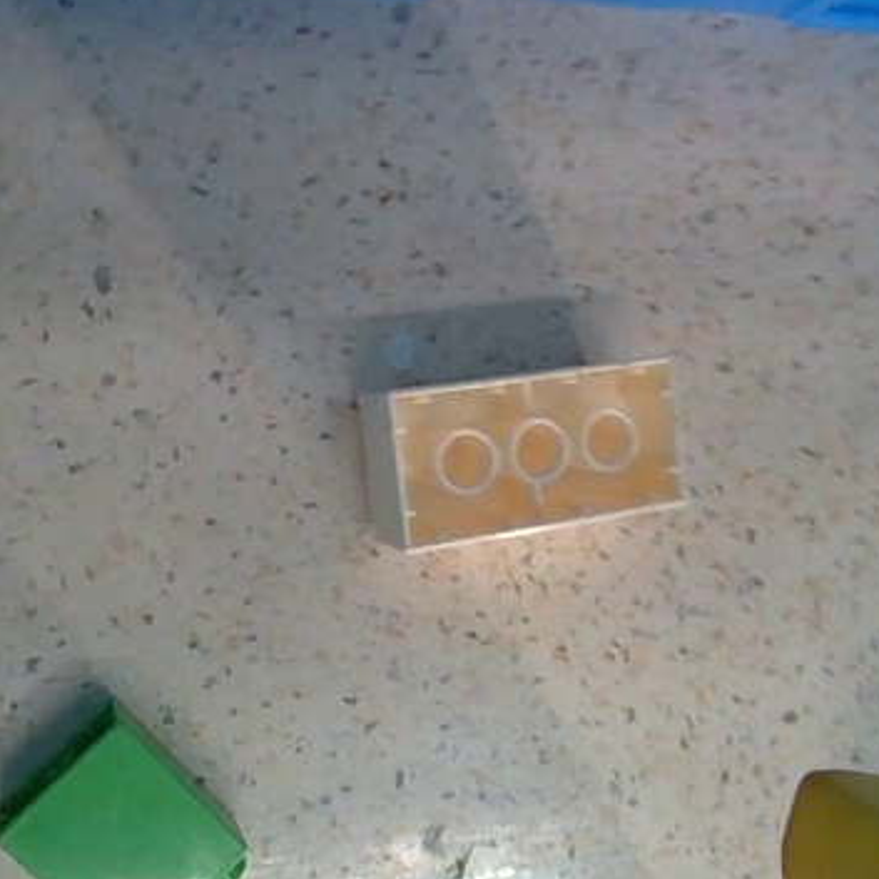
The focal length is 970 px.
- If this photo were flipped upside down, would the cream studded plastic brick seen at 511,454 appear above the green lego seen at 113,827?
- No.
- A person stands across from the camera looking straight at it. To that person, is the cream studded plastic brick seen at 511,454 on the left or right side of the green lego seen at 113,827?
- Left.
- From the point of view of a person staring straight into this camera, is the green lego seen at 113,827 toward their right or left?
- Right.
